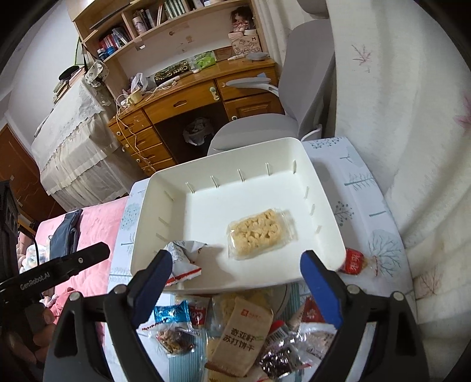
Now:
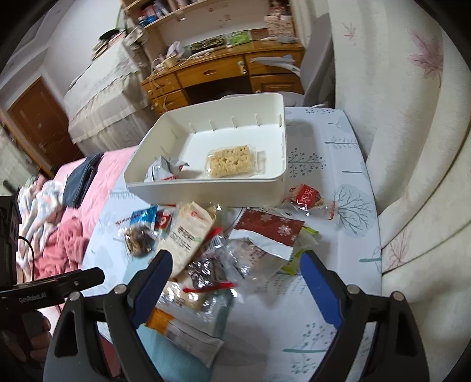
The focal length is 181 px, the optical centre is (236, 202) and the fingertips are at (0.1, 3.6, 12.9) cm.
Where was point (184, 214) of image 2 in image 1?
[230, 312]
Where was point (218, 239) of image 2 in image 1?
[281, 330]
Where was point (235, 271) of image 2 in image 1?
[309, 356]
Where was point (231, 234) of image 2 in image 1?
[301, 328]
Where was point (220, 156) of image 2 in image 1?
[245, 229]
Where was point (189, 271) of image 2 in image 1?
[262, 366]
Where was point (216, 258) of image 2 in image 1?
[287, 349]
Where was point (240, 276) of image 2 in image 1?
[317, 358]
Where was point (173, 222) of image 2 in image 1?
[213, 317]
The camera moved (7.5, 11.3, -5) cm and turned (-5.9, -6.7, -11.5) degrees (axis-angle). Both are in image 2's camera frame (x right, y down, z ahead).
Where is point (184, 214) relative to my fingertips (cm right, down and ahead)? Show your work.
Same point in image 1: (230, 312)
Lens distortion: too large to triangulate
Estimated depth ~ 28.5 cm
Right of the camera ~ -8.5 cm
Down from the camera ~ 1.9 cm
Offset = (right, down, depth) - fingertips = (-8.5, 1.9, 28.5) - (0.1, 3.6, 12.9) = (-8.6, -1.7, 15.6) cm
Would closing now pinch that exact spot? no
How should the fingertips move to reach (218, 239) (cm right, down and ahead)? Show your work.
Same point in image 1: (281, 330)
Lens distortion: too large to triangulate
Estimated depth ~ 25.1 cm
Right of the camera = (x - centre x) * depth / focal length = (218 - 236) * 25.1 / 181 = -2.5 cm
Down from the camera = (y - centre y) * depth / focal length = (239 - 202) * 25.1 / 181 = 5.1 cm
Offset = (right, down, depth) - fingertips = (-2.5, 5.1, 25.1) - (0.1, 3.6, 12.9) = (-2.6, 1.5, 12.2) cm
Would closing now pinch that exact spot? no
